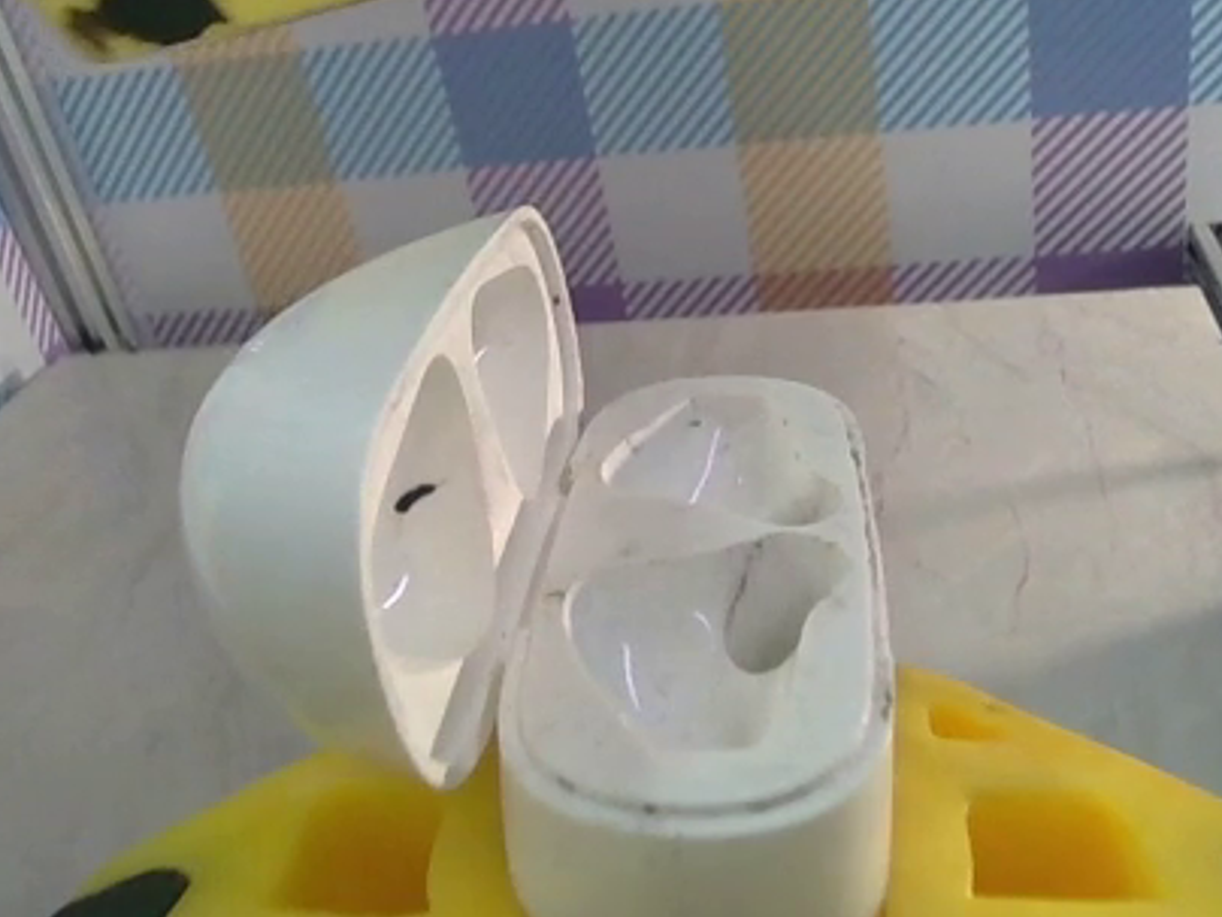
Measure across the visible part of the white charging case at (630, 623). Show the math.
Real size ≈ 4.2 cm
Edge pixels: (304, 304), (884, 871)
Size in the image = √((884 - 304)² + (871 - 304)²) = 811 px
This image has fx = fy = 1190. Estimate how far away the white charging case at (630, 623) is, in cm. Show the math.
Depth = focal length · real size / size in the image = 1190 · 4.2 / 811 = 6.2 cm
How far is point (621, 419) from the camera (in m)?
0.09
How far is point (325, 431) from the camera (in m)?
0.06
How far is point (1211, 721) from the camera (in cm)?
39.2
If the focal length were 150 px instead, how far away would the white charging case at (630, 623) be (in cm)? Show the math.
Depth = focal length · real size / size in the image = 150 · 4.2 / 811 = 0.8 cm
